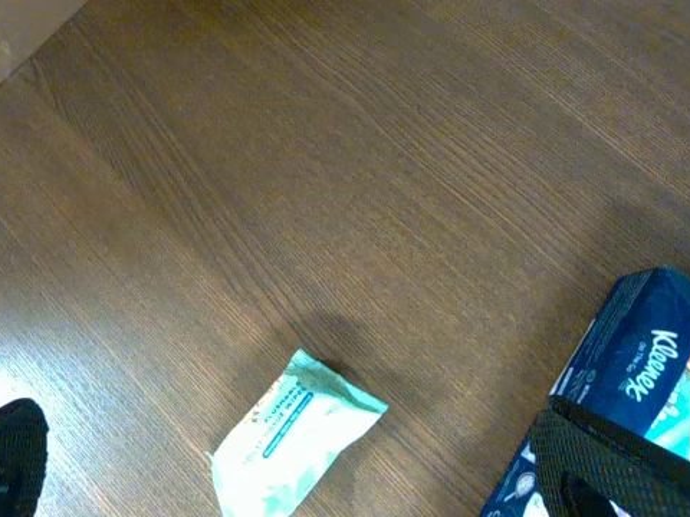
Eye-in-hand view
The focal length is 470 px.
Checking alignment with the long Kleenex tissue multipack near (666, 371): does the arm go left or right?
right
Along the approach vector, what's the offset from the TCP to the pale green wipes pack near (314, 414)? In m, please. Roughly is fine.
around 0.15 meters
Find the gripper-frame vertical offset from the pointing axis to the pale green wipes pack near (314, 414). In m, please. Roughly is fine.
down 0.14 meters
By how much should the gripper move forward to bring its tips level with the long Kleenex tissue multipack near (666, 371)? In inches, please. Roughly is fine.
around 5 inches
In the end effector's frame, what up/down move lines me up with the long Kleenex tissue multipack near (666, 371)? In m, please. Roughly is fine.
down 0.10 meters
